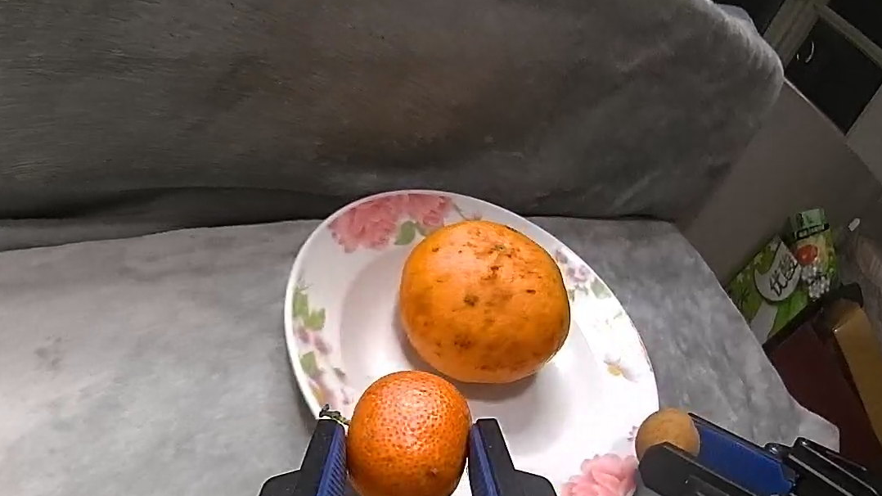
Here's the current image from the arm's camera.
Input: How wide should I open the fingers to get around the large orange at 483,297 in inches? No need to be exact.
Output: About 3 inches.
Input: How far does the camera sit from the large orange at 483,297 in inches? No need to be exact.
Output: About 7 inches.
